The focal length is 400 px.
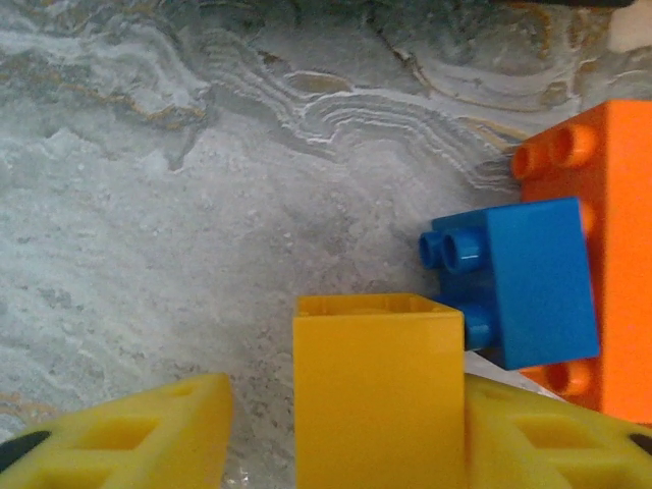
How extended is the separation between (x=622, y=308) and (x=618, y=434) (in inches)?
1.02

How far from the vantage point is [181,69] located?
0.101 m

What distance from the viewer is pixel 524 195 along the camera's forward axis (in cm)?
10.6

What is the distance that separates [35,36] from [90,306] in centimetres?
6.8

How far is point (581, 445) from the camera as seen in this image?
64 millimetres

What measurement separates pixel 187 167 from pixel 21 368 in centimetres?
6.3

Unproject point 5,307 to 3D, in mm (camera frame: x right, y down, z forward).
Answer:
(-79, 15, 96)

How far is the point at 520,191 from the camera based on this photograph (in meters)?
0.108

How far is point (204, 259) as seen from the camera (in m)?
0.101

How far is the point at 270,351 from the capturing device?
0.102 metres

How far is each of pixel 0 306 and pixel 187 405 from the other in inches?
2.40

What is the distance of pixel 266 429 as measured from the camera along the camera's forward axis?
0.102 meters

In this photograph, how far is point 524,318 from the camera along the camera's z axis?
0.075 meters

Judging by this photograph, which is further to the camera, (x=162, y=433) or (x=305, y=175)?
(x=305, y=175)

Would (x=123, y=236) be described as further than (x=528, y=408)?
Yes

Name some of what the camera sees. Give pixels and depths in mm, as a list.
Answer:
- grey worktop (154, 204): 100 mm
- big orange brick (611, 256): 77 mm
- blue neighbour brick (520, 286): 75 mm

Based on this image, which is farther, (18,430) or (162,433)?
(18,430)

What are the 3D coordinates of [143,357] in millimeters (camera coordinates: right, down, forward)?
(-47, 28, 99)
